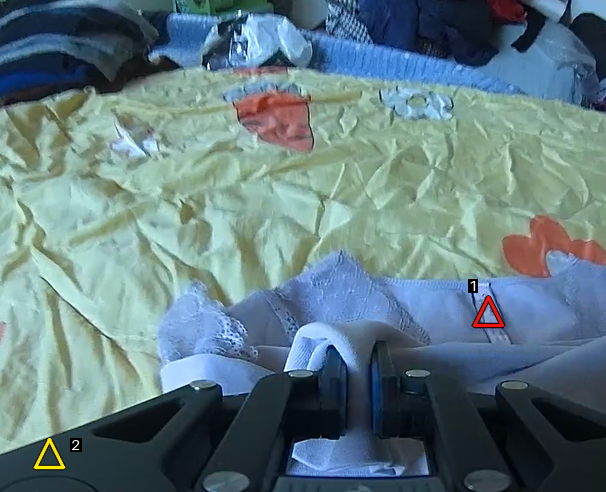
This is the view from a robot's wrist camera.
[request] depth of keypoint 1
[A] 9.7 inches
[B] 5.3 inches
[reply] A
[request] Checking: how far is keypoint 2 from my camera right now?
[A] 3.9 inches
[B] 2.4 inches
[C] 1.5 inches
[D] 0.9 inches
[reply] B
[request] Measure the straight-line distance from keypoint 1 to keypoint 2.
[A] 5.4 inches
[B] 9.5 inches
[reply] B
